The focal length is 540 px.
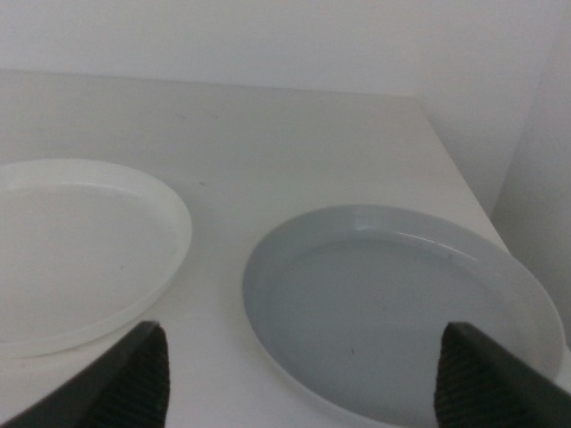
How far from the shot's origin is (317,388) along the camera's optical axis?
285mm

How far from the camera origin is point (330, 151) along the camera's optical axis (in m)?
0.511

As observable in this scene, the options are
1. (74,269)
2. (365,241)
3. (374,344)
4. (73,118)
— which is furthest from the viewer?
(73,118)

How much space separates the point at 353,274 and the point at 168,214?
5.57 inches

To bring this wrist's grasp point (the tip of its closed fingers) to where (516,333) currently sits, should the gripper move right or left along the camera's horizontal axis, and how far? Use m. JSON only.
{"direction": "right", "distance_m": 0.137}

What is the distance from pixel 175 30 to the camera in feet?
1.904

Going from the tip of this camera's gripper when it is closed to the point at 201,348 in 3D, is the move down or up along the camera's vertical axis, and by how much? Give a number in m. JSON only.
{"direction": "down", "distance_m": 0.044}

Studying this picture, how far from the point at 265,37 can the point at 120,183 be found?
265mm

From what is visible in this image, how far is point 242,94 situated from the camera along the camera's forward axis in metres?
0.600

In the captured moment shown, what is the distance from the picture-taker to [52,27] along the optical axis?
57.4 cm

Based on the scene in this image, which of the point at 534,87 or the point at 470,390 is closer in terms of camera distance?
the point at 470,390

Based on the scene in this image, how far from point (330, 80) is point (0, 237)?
0.396 meters

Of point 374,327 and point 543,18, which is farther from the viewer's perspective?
point 543,18

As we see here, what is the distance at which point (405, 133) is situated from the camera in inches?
21.93

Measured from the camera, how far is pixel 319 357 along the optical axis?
0.302 meters

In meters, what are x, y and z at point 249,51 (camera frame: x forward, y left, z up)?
(0.599, 0.040, 0.181)

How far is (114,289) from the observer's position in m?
0.333

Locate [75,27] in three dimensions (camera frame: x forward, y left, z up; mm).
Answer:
(575, 224, 199)

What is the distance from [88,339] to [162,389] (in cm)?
19.6

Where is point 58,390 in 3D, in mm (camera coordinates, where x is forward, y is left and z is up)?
(85, 36, -28)

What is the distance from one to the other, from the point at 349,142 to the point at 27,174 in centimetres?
28.9

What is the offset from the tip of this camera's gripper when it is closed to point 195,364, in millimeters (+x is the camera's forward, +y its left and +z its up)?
(175, 54, -51)

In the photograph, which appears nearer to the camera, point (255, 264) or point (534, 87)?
point (255, 264)

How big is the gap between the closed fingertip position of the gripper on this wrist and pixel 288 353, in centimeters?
18.9

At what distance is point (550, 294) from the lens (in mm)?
587

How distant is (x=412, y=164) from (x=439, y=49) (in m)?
0.178

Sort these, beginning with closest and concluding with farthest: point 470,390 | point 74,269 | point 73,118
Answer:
point 470,390 → point 74,269 → point 73,118
